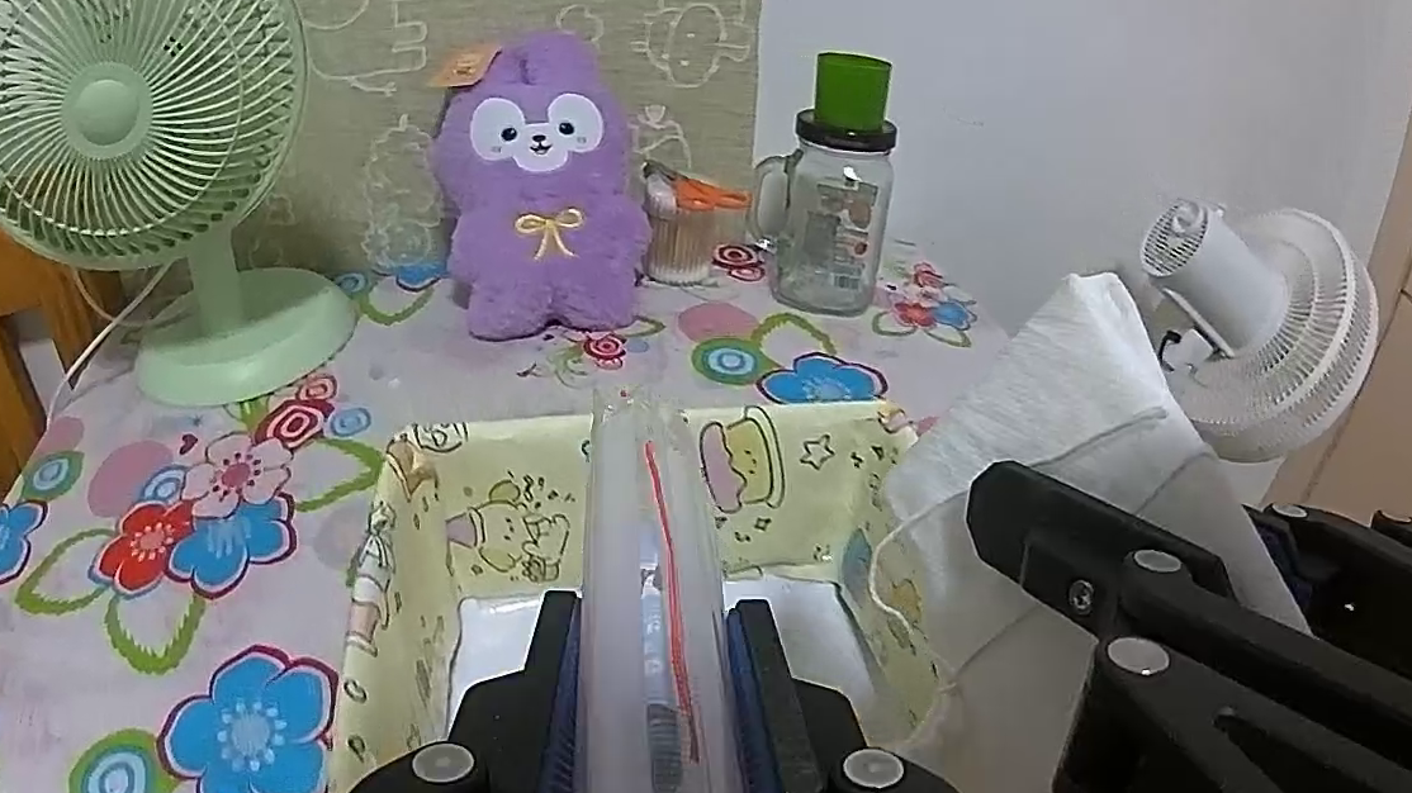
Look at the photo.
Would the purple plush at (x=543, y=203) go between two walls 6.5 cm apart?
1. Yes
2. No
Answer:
2. No
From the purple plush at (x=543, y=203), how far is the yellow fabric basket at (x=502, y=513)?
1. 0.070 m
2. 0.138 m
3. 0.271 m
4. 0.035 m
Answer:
3. 0.271 m
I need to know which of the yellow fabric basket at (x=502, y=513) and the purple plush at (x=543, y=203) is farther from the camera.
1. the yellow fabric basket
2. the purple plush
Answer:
2. the purple plush
